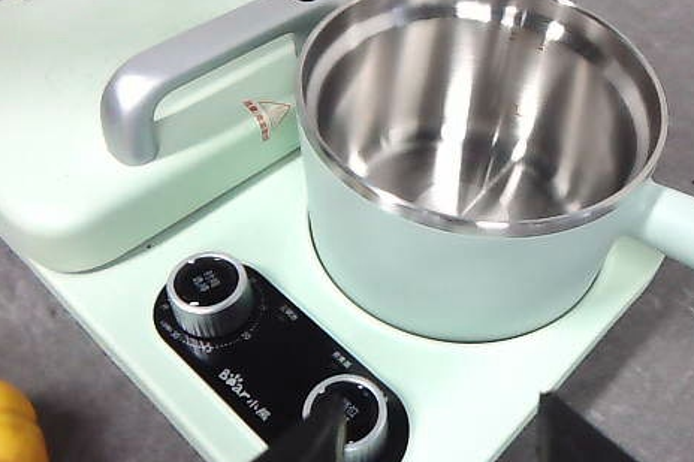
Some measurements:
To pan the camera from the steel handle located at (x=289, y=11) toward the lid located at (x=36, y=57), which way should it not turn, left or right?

right

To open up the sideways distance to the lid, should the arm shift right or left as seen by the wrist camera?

right

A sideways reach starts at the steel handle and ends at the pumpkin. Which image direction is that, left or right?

left

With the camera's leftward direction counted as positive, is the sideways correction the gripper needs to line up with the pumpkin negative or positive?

positive

